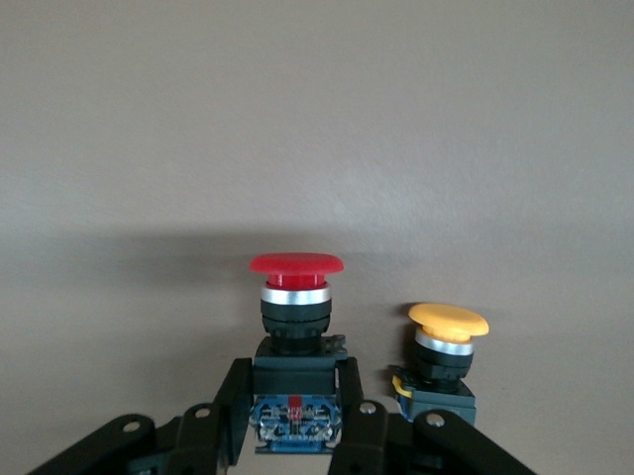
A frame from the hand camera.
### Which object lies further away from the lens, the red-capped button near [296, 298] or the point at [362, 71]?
The point at [362, 71].

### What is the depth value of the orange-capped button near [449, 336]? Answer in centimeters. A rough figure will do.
19 centimeters.

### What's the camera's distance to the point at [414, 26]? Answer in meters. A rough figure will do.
0.21 meters.

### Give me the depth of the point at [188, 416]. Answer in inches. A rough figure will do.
5 inches.

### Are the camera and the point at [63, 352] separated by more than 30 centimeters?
No.

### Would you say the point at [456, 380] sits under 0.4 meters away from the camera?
Yes.

